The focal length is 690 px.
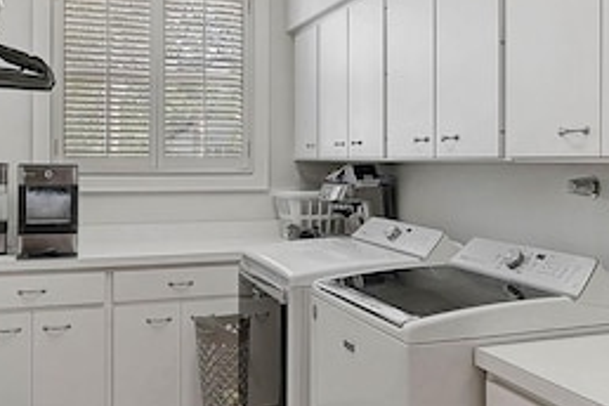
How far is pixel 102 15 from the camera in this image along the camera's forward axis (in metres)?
3.79

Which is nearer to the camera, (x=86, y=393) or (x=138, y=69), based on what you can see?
(x=86, y=393)

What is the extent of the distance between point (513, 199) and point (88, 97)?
240 cm

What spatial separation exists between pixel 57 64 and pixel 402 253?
86.8 inches

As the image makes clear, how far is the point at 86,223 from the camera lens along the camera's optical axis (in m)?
3.80

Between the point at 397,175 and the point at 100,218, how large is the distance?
165 cm

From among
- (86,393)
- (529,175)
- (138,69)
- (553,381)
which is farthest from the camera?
(138,69)

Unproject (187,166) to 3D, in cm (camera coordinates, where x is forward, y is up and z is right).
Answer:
(397, 22, -66)

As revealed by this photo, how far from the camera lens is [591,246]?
210cm

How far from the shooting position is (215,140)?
4.02 meters

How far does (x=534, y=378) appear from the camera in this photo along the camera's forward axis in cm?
144

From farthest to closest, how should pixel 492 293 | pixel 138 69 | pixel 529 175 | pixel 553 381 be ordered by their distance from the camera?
1. pixel 138 69
2. pixel 529 175
3. pixel 492 293
4. pixel 553 381

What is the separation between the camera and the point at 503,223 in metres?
2.54

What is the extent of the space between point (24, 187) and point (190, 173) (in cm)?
99

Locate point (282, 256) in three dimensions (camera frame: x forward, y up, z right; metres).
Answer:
(2.69, -0.20, -0.08)

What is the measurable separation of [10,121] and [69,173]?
0.64 metres

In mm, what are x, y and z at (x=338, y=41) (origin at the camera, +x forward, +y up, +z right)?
(3255, 778, 168)

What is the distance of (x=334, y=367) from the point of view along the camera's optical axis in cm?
205

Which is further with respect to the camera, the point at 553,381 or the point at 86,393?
the point at 86,393

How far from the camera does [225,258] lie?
11.2ft

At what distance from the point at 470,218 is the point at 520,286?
81 centimetres

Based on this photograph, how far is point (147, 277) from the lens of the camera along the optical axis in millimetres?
3298

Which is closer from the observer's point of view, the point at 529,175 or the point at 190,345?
the point at 529,175
